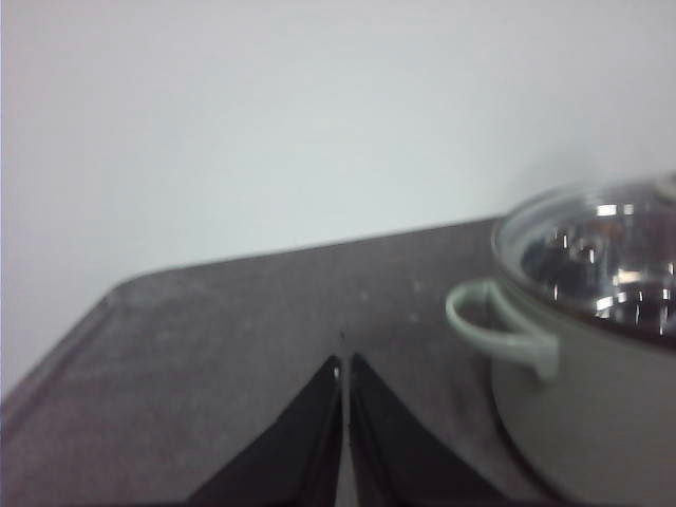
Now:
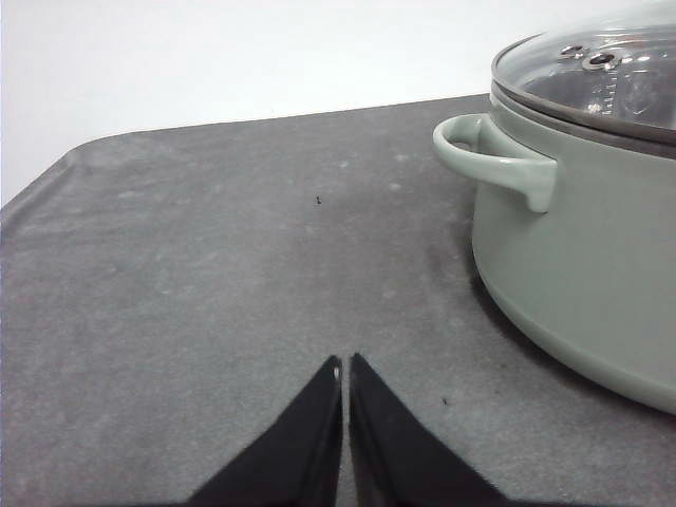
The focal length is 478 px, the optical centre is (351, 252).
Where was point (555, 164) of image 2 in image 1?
[556, 341]
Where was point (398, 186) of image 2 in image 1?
[417, 317]
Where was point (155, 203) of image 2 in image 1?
[190, 343]
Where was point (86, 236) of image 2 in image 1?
[126, 381]
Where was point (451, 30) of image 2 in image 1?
[455, 165]
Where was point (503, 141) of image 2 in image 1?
[509, 314]
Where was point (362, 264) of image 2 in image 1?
hidden
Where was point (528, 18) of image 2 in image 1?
[524, 151]
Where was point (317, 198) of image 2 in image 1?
[341, 332]
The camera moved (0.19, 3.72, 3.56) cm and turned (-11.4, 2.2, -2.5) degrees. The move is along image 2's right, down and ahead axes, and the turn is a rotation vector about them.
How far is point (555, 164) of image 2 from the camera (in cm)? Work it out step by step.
Same point in image 1: (556, 341)
Lens distortion: small
Without the rotation = (556, 341) rotated by (11.4, -2.2, 2.5) degrees = (529, 252)
Parallax in y = 252 - 164 = 88 px
Pixels from centre = 252 - 252 = 0 px
Depth = (focal length * move down - pixels from centre * move ahead) / parallax = (478 * 3.72 - 0 * 3.56) / 88 = (1778.16 - 0) / 88 = 1778.16 / 88 = 20.2 cm
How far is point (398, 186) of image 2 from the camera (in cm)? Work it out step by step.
Same point in image 1: (417, 317)
Lens distortion: small
Without the rotation = (417, 317) rotated by (11.4, -2.2, 2.5) degrees = (397, 224)
Parallax in y = 224 - 186 = 38 px
Pixels from centre = 224 - 252 = -28 px
Depth = (focal length * move down - pixels from centre * move ahead) / parallax = (478 * 3.72 - (-28) * 3.56) / 38 = (1778.16 - (-99.68)) / 38 = 1877.84 / 38 = 49.4 cm
